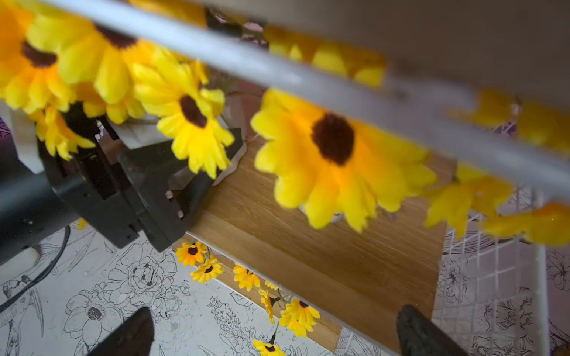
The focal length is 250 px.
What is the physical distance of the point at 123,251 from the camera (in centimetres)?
41.8

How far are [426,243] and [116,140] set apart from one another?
20.3 centimetres

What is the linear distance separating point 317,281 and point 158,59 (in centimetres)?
14.2

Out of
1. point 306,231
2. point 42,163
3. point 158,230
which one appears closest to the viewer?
point 42,163

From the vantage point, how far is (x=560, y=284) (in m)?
0.405

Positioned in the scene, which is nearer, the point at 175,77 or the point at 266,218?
the point at 175,77

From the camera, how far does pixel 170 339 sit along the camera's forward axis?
357 mm

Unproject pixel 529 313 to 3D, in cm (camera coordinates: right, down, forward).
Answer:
(36.1, 18.8, 38.4)

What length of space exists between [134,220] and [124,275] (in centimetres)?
33.3

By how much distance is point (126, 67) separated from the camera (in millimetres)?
76

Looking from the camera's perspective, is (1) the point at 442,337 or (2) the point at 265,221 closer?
(1) the point at 442,337

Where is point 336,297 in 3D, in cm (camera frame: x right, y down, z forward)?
(3.1, 7.0, 15.6)

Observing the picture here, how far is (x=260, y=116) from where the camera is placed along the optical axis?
6.9cm

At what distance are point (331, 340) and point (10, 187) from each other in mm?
377

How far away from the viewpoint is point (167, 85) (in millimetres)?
78

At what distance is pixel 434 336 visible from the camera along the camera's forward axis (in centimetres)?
7.8

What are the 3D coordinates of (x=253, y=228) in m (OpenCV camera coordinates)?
(-0.023, 0.034, 0.177)

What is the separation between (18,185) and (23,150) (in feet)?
0.094

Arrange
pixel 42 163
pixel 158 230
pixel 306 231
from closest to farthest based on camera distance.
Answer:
pixel 42 163 → pixel 158 230 → pixel 306 231

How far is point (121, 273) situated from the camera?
0.399 meters

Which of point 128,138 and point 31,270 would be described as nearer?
point 128,138

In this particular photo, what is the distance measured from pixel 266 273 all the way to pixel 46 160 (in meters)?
0.131

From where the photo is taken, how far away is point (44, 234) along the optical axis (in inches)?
5.36
